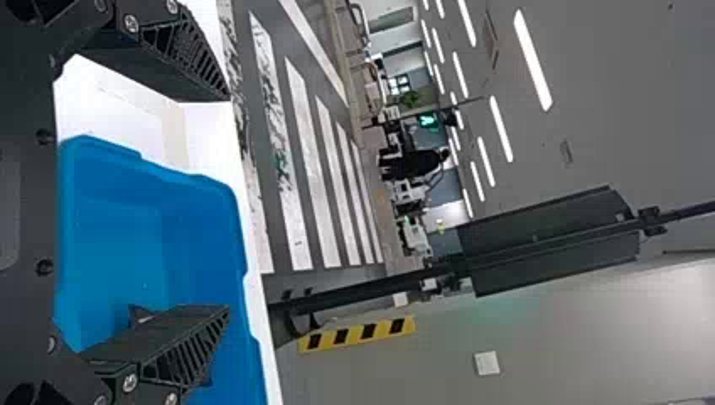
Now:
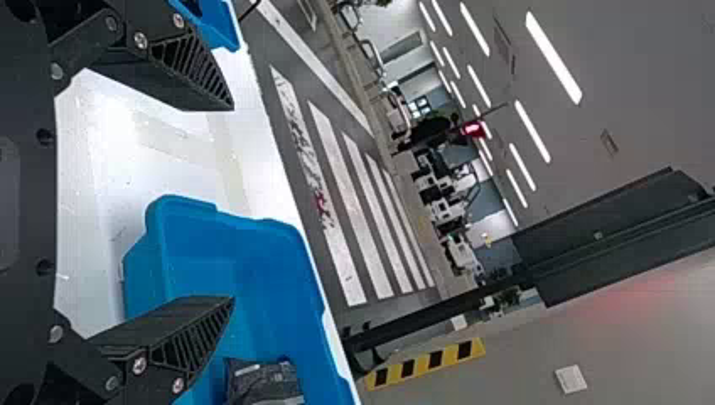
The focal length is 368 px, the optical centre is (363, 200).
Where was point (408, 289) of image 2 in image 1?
[357, 262]
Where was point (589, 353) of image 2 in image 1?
[507, 342]
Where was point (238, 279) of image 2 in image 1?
[162, 230]
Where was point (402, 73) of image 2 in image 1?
[387, 46]
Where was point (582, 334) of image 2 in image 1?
[504, 325]
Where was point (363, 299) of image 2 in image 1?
[309, 265]
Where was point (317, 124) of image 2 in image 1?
[291, 83]
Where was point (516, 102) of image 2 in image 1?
[492, 97]
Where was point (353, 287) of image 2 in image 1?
[301, 252]
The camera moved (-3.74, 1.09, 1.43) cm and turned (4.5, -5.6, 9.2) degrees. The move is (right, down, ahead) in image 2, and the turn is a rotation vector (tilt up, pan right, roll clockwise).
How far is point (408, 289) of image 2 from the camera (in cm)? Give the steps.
In image 1: (357, 262)
Lens distortion: small
With the camera's turn undone = (357, 262) rotated by (-4.5, 5.6, -9.2) degrees = (406, 290)
Disparity in x = 406 − 408 = -2 px, too small to triangulate
Depth by eye ≈ 455.4 cm
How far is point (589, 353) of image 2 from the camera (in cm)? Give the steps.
In image 1: (507, 342)
Lens distortion: small
With the camera's turn undone = (507, 342) rotated by (-4.5, 5.6, -9.2) degrees = (581, 354)
Disparity in x = 581 − 589 = -8 px, too small to triangulate
Depth by eye ≈ 198.8 cm
